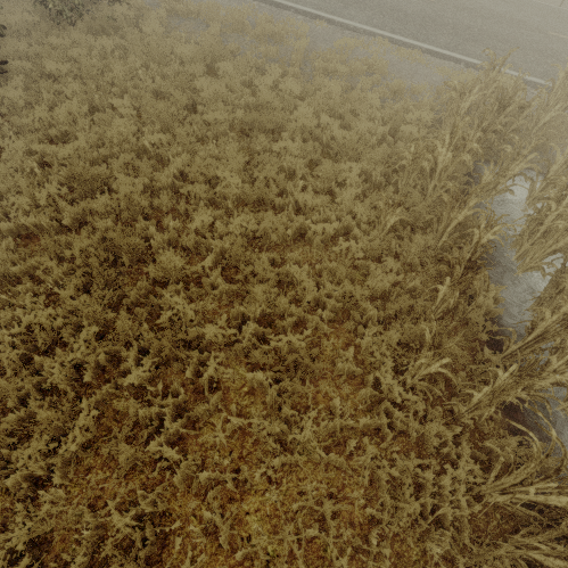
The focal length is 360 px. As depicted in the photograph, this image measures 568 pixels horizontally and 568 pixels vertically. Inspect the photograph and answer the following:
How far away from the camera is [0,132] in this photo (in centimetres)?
756

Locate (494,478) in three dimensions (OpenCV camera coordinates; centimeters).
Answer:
(255, 234, 426)

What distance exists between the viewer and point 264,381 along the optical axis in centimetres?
488

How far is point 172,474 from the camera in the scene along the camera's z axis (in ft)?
14.6

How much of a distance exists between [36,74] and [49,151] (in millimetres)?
3354

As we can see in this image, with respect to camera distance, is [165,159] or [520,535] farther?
[165,159]

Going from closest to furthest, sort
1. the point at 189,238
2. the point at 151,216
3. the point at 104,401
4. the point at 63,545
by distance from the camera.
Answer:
the point at 63,545
the point at 104,401
the point at 189,238
the point at 151,216

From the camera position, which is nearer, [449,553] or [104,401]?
[449,553]

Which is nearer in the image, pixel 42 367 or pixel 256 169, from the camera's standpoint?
pixel 42 367

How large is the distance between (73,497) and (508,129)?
32.5ft

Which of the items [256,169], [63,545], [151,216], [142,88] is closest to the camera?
[63,545]

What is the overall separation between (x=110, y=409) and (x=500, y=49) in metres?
14.0

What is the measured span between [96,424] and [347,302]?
3.84m

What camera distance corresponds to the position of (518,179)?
8.04 metres

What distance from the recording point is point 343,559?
3.72 m

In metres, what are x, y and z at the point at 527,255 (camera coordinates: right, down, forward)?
(4.35, -0.51, 6.20)

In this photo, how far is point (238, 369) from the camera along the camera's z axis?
5197 millimetres

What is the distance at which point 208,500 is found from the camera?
4.17 meters

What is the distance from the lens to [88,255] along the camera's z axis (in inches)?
231

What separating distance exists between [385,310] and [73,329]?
4.60 meters

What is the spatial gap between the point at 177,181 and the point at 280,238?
2364 mm

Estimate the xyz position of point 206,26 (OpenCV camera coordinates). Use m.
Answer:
(-2.31, -7.81, 11.10)

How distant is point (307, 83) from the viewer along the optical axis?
9671 millimetres
